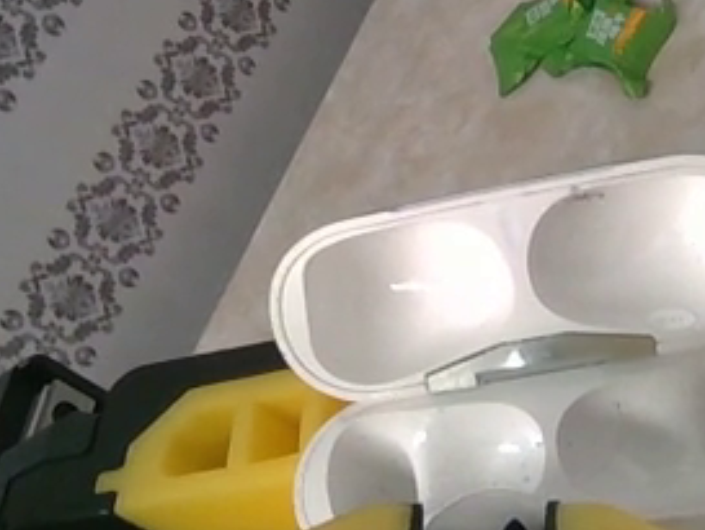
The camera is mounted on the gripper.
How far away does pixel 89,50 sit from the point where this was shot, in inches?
27.9 in
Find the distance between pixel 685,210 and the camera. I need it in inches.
4.4 in
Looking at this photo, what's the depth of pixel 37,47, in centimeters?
68.9 cm
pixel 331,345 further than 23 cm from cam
no
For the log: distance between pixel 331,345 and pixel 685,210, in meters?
0.044 m
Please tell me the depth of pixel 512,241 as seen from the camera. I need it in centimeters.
11.7 cm
